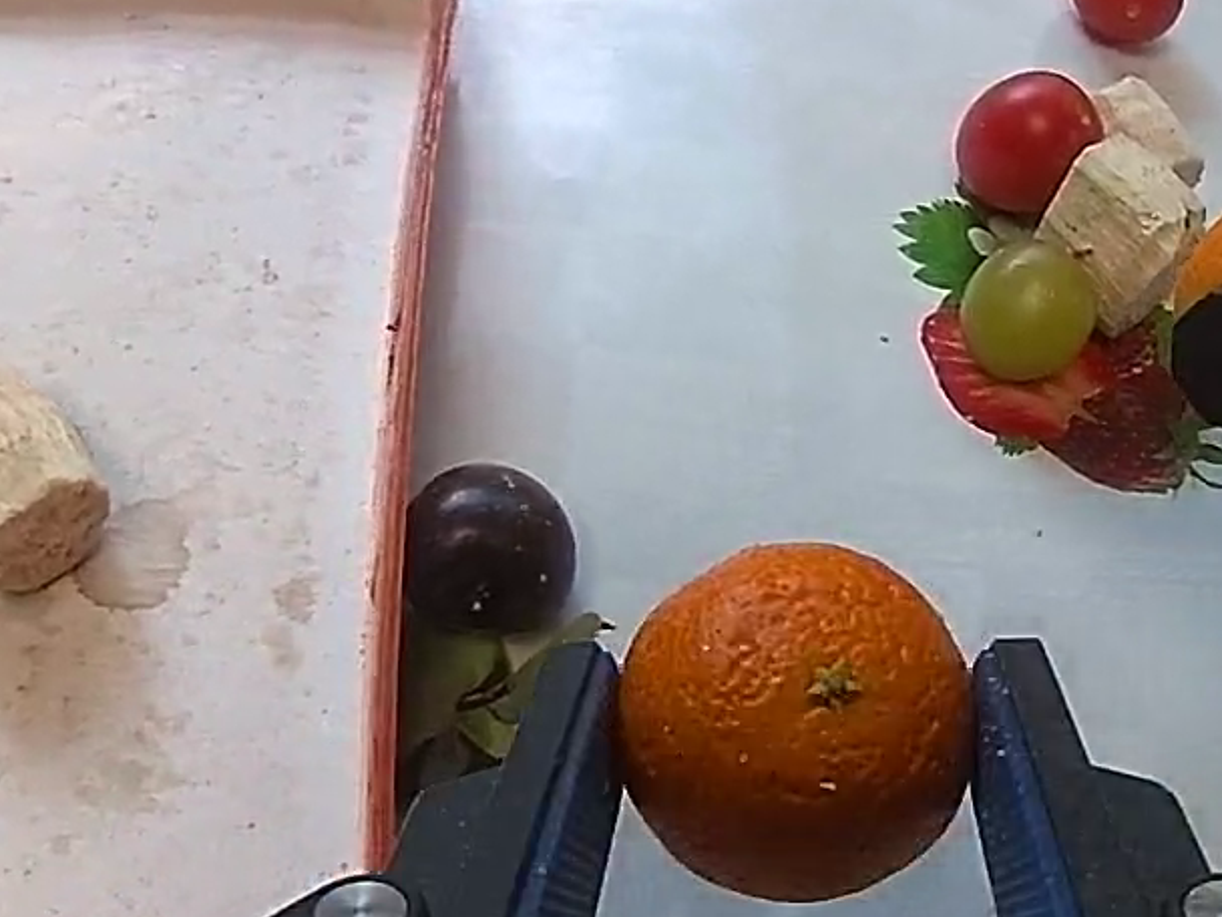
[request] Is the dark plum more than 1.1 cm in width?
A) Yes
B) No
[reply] A)
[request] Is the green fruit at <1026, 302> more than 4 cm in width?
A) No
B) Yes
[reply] A)
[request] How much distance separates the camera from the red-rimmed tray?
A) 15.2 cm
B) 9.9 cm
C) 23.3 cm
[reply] C)
